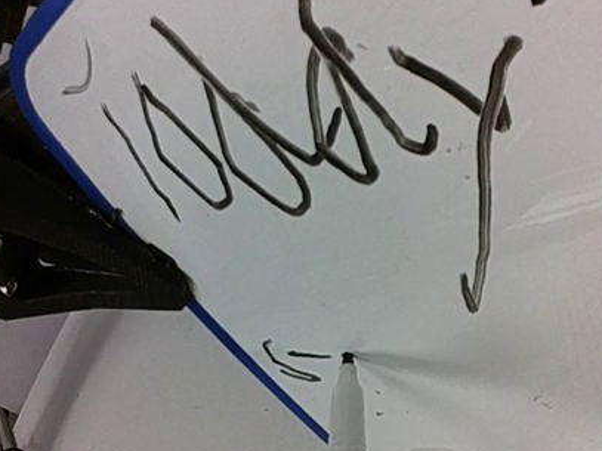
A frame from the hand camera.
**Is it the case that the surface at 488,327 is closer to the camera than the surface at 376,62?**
No

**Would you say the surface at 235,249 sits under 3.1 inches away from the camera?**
No

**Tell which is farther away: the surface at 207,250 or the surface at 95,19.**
The surface at 207,250

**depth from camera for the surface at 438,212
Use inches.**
About 3.5 inches

